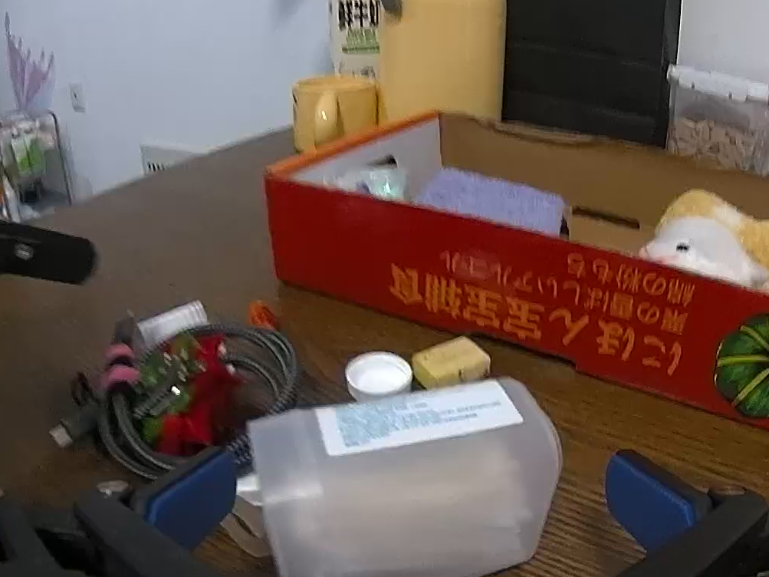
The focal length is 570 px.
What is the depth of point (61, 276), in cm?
18.6
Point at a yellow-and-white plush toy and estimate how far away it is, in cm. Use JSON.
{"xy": [704, 237], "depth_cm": 26.7}
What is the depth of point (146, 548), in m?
0.067
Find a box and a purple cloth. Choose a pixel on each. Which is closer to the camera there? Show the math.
Box: at (641, 323), depth ≈ 25.0 cm
Purple cloth: at (504, 202), depth ≈ 37.9 cm
Comparison: 25.0 < 37.9
Answer: box
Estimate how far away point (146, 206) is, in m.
0.480
